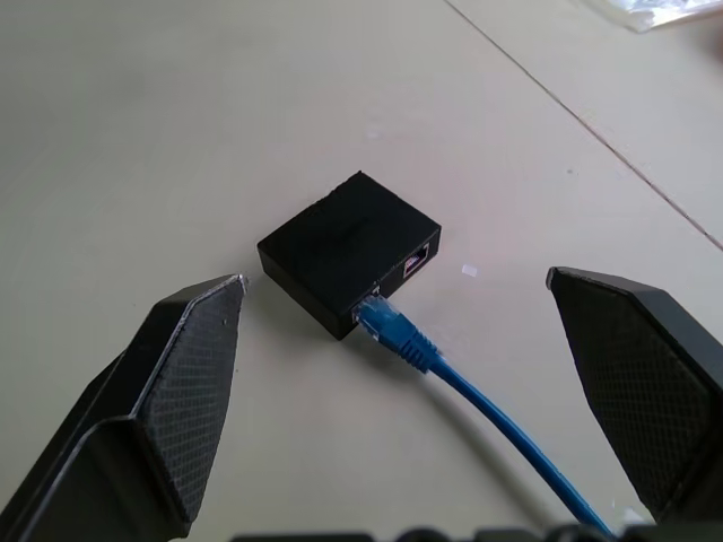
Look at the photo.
Would you say the small matte-black plastic box @ (x=343, y=252) or the point at (x=520, y=426) is farther from the camera?
Answer:
small matte-black plastic box @ (x=343, y=252)
What's the 3D distance the small matte-black plastic box @ (x=343, y=252) to the point at (x=166, y=454)? Report lengths in inches.
Answer:
4.6
How far does the point at (x=515, y=101) lie from the point of view of this shot? Report lengths in inches.
Answer:
9.9
